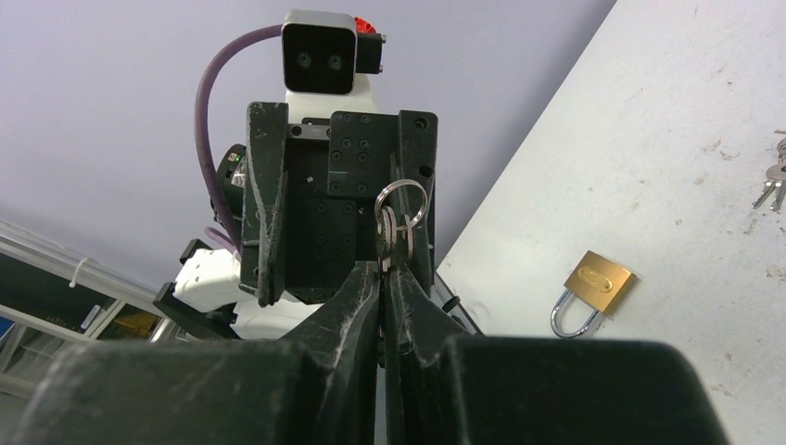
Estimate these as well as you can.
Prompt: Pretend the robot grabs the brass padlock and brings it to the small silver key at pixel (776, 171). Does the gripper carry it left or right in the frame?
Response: Right.

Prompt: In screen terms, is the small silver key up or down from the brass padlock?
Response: Up.

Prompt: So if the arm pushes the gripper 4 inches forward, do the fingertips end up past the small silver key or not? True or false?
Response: False.

